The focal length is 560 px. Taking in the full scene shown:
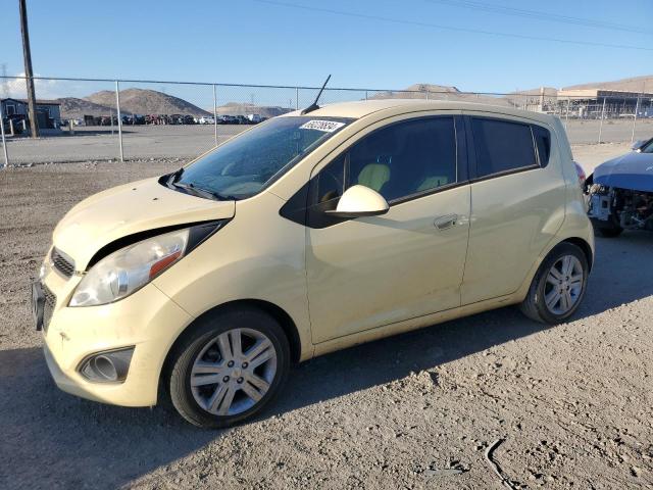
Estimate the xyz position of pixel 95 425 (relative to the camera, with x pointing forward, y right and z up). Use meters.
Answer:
(3.11, -1.28, -1.00)

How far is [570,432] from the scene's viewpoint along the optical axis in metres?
3.10

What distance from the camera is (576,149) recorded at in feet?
71.8

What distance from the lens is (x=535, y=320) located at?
180 inches

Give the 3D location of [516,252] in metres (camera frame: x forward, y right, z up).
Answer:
(4.10, 1.39, -0.06)

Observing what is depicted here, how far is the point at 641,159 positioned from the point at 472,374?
4.88m

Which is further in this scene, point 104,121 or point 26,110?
point 104,121

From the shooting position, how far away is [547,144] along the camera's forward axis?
14.4ft

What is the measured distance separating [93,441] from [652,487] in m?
2.80

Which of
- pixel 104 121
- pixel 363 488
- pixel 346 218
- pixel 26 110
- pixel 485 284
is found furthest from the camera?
pixel 104 121

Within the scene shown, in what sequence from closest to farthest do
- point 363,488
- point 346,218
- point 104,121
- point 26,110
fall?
point 363,488
point 346,218
point 26,110
point 104,121

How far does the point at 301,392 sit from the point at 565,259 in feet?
7.92

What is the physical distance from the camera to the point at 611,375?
12.3ft

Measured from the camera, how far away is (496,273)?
404 cm

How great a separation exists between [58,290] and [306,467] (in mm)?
1588

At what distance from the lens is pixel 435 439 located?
303 centimetres

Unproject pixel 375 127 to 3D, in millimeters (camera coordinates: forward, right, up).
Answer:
(3521, 311, 739)

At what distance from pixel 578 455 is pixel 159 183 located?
3103mm

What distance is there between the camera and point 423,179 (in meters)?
3.68

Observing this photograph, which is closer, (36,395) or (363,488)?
(363,488)

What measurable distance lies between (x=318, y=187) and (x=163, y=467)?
1.69 meters

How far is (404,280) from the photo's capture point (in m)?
3.55
